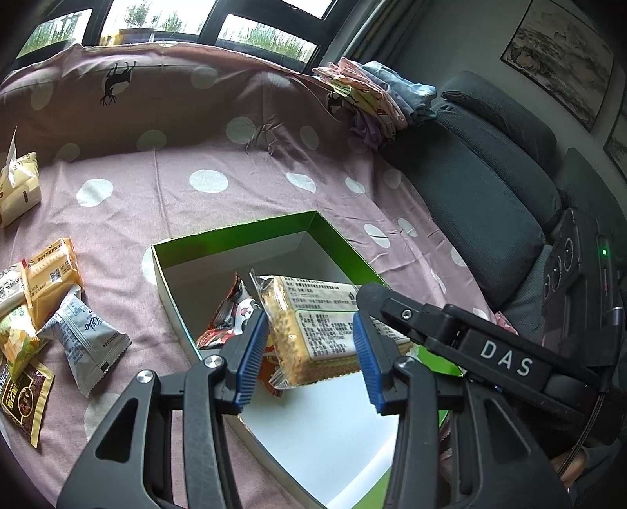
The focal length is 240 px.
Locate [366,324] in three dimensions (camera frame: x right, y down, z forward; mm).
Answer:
(23, 30, 100)

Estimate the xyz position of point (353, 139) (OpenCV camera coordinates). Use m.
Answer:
(0.120, -0.361, 0.681)

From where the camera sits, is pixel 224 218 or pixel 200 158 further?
pixel 200 158

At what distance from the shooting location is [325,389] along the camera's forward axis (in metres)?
0.22

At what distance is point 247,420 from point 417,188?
737 mm

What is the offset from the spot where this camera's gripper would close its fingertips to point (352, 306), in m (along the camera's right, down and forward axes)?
(0.022, -0.006, 0.004)

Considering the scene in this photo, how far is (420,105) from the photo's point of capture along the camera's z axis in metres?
0.62

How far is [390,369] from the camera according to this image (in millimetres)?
72

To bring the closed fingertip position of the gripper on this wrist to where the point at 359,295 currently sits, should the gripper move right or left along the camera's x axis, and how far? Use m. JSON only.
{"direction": "right", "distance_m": 0.026}

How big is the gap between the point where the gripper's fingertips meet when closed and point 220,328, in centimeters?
9.4

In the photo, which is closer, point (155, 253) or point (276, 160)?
point (155, 253)

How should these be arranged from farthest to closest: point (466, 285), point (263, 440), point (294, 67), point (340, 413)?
point (294, 67) > point (466, 285) > point (340, 413) > point (263, 440)

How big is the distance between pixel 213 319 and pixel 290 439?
128 millimetres

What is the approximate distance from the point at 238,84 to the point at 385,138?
1.771 ft

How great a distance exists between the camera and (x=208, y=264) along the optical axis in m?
0.23

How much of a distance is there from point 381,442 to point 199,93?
66.6cm

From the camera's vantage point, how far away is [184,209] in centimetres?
29.9

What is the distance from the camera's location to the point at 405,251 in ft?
1.67

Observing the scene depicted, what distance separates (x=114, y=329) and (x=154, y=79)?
480mm

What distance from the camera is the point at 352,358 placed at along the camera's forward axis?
4.59 inches

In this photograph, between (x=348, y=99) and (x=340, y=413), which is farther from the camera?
(x=348, y=99)

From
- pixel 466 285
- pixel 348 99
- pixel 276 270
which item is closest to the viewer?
pixel 276 270

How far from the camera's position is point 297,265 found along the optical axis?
12.55 inches

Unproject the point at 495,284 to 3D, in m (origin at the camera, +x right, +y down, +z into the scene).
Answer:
(0.543, 0.085, 0.570)

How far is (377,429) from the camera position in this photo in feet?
0.66

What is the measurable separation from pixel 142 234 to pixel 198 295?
11.5 cm

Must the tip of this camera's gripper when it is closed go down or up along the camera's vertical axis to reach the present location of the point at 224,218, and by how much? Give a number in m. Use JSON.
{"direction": "up", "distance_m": 0.087}
